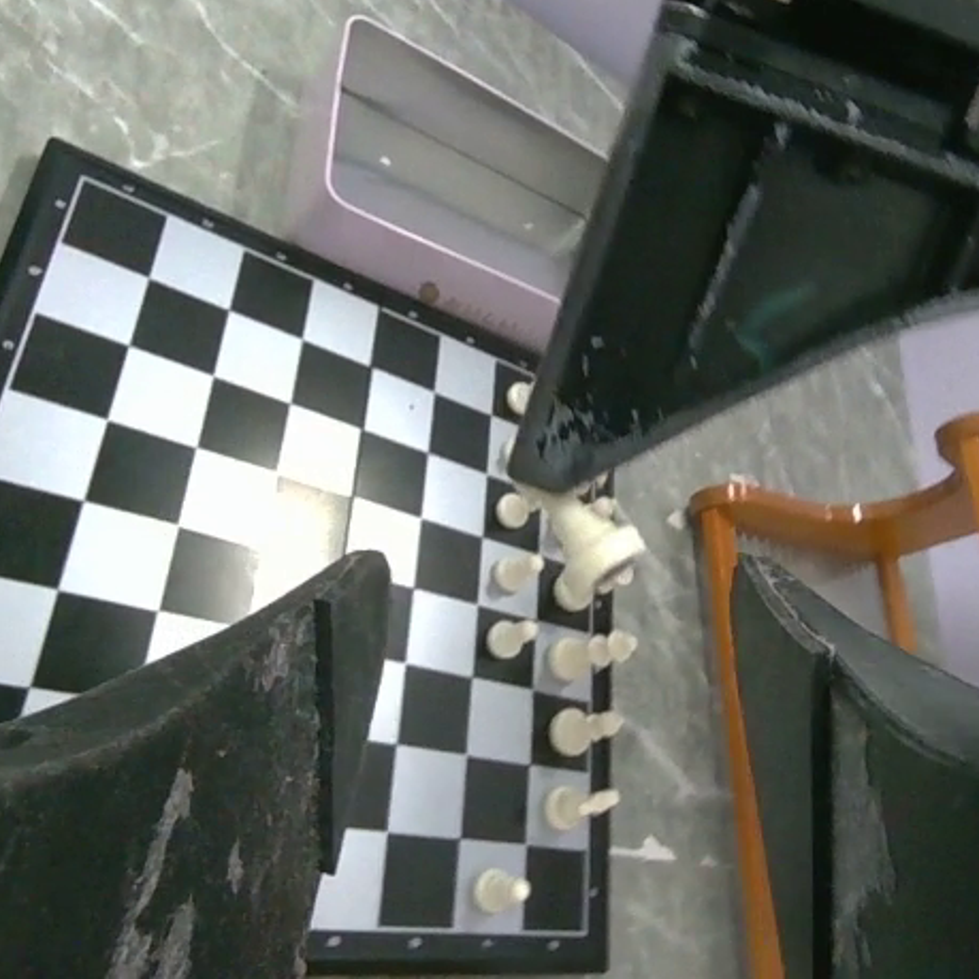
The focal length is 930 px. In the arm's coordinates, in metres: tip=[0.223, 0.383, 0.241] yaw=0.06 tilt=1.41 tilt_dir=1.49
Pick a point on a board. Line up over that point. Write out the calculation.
Board: pixel (227, 414)
Spot straight below the gripper: (122, 760)
Error right in the picture ≈ 0.006 m
Error up in the picture ≈ 0.129 m
Picture right, in the arm's axes = (cos(yaw), sin(yaw)) = (cos(0.06), sin(0.06)) = (0.998, 0.060)
Picture up, in the arm's axes = (-sin(yaw), cos(yaw)) = (-0.060, 0.998)
Move = error right × picture right + error up × picture up = 0.006 × (0.998, 0.060) + 0.129 × (-0.060, 0.998) = (-0.002, 0.129) m
Goal = tip + move = (0.223, 0.383) + (-0.002, 0.129) = (0.221, 0.512) m
Distance to move = √((-0.002)² + 0.129²) = 0.129 m
Lined up before the move (within 0.02 m)? 0.129 ≥ 0.02, so no
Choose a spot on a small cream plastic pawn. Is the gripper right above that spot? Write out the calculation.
Small cream plastic pawn: pixel (572, 807)
Spot straight below the gripper: (122, 760)
Error right in the picture ≈ 0.176 m
Error up in the picture ≈ 0.000 m
Picture right, in the arm's axes = (cos(yaw), sin(yaw)) = (cos(0.06), sin(0.06)) = (0.998, 0.060)
Picture up, in the arm's axes = (-sin(yaw), cos(yaw)) = (-0.060, 0.998)
Move = error right × picture right + error up × picture up = 0.176 × (0.998, 0.060) + 0.000 × (-0.060, 0.998) = (0.176, 0.011) m
Goal = tip + move = (0.223, 0.383) + (0.176, 0.011) = (0.399, 0.394) m
Distance to move = √(0.176² + 0.011²) = 0.176 m
Lined up (within 0.02 m)? 0.176 ≥ 0.02, so no
